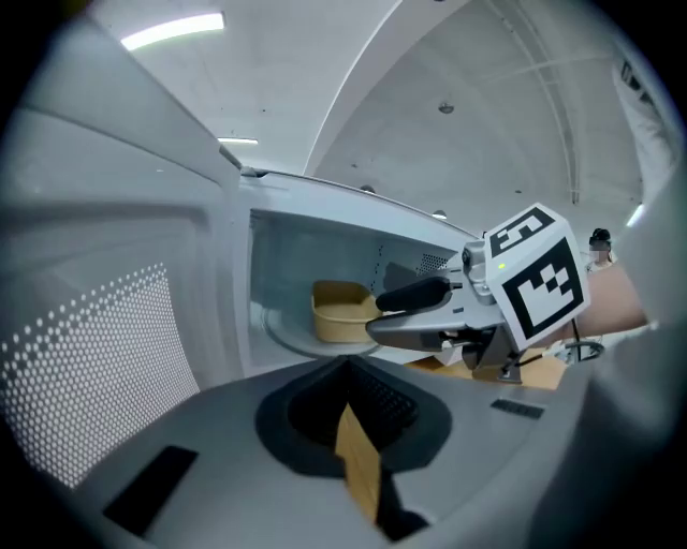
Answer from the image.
Measured from the camera, the farther of the surface at (x=485, y=204) and the surface at (x=302, y=127) is the surface at (x=485, y=204).
Seen from the camera, the surface at (x=341, y=136) lies at a depth of 312 cm.
The Euclidean distance from the surface at (x=415, y=254) to the surface at (x=302, y=127) measures 457 cm.
Of the pair the surface at (x=415, y=254) and the surface at (x=234, y=187), the one farther out is the surface at (x=415, y=254).
The surface at (x=281, y=214) has a depth from the camera of 13 cm.
The estimated depth of the surface at (x=206, y=371) from the camera is 7 cm.
The distance of the surface at (x=234, y=187) from the surface at (x=341, y=136) is about 443 cm.
